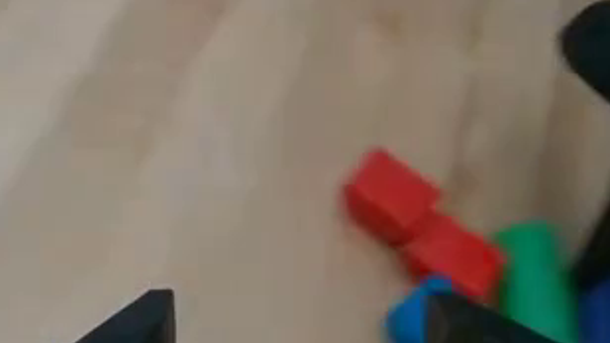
If the two vertical halves of the frame changed places, would the blue bar block at (408, 318) be found to the left of the centre line?
Yes
To set a cup at the far right of the pair in the image, next to which object should it go, the blue bar block at (408, 318) or the green cylinder at (535, 298)?
The green cylinder
If you subtract the horizontal image position of the red block at (391, 195) from that of the green cylinder at (535, 298), measured from the left edge, is the result positive?
Yes
If the image were displayed upside down on a monitor, which of the green cylinder at (535, 298) or the red block at (391, 195) would a viewer see further up the screen?
The green cylinder
